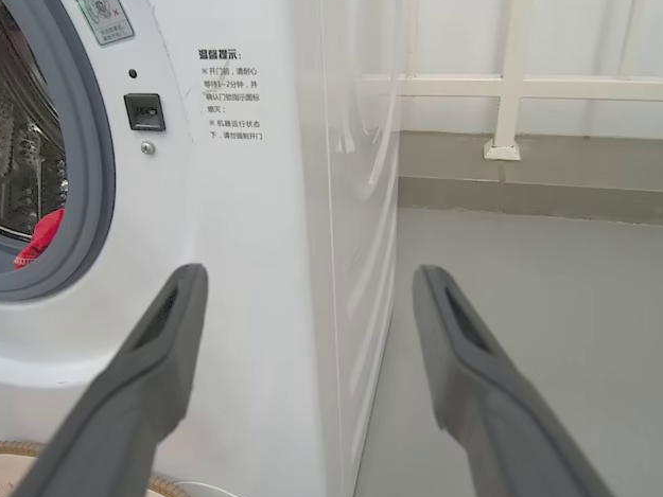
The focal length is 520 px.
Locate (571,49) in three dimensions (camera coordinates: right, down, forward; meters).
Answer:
(0.470, -0.393, 1.021)

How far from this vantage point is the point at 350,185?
36.7 centimetres

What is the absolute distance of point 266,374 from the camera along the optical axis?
0.35 m

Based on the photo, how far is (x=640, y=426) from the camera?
0.65 meters

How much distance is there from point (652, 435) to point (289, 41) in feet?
2.09

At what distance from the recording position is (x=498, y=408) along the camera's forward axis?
73 mm

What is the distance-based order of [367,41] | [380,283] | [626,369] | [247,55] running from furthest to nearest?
[626,369] → [380,283] → [367,41] → [247,55]

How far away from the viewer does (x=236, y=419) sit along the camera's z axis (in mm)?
379

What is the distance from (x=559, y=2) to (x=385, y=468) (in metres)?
0.89

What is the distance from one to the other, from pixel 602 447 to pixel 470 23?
77.3 centimetres

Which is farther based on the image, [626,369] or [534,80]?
[534,80]

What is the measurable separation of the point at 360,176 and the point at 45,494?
1.185 ft

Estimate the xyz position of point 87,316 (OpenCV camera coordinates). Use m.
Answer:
(-0.189, 0.053, 0.391)

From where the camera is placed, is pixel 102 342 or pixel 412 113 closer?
pixel 102 342

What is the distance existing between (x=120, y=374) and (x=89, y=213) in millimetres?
289

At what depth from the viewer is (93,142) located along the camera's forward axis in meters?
0.30

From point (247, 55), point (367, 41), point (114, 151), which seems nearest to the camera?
point (247, 55)

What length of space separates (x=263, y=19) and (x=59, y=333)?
0.32 m

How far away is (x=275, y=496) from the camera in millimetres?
421

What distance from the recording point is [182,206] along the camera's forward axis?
30.7 centimetres

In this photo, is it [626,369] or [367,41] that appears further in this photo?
[626,369]

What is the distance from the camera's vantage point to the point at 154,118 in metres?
0.28

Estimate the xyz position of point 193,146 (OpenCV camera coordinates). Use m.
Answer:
(-0.074, -0.054, 0.266)
